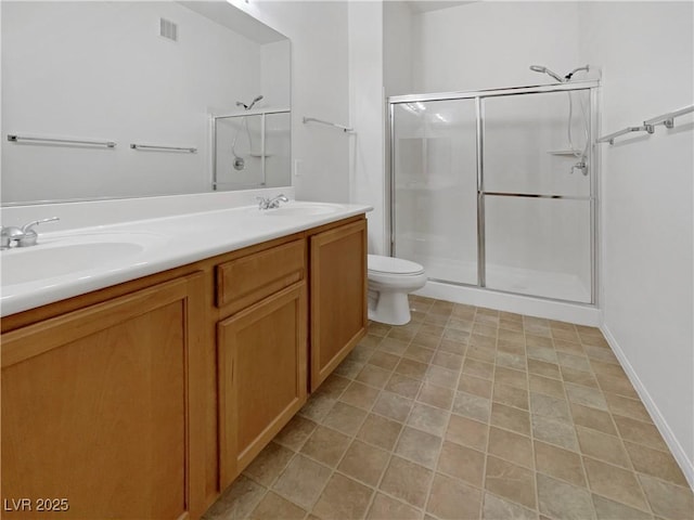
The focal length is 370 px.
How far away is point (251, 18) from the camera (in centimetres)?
189

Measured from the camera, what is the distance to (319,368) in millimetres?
1560

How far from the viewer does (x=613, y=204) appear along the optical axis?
86.6 inches

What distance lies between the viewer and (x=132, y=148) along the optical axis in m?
1.36

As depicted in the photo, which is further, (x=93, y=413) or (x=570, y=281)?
(x=570, y=281)

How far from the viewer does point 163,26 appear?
1.45 meters

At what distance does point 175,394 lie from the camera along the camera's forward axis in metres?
0.87

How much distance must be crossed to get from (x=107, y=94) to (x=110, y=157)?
21 centimetres

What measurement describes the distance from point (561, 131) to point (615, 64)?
864 mm

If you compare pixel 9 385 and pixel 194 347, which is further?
pixel 194 347

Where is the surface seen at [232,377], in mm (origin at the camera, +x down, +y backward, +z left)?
(333, -1047, 324)

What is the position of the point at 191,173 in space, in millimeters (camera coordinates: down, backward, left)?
(-375, -1609, 677)

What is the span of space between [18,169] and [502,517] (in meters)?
1.75

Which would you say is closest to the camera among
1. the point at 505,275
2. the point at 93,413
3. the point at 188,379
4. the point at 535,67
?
the point at 93,413

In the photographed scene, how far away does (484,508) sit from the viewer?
1.13 m

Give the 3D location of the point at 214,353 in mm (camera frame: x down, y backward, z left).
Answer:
(250, -984, 353)

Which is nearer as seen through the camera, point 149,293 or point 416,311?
point 149,293

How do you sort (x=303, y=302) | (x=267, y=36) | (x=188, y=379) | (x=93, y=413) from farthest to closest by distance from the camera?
(x=267, y=36)
(x=303, y=302)
(x=188, y=379)
(x=93, y=413)

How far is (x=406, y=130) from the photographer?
3184 millimetres

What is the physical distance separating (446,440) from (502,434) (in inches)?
9.0

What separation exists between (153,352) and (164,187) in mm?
901

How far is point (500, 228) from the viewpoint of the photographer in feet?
10.9

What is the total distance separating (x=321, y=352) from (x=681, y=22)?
181 centimetres
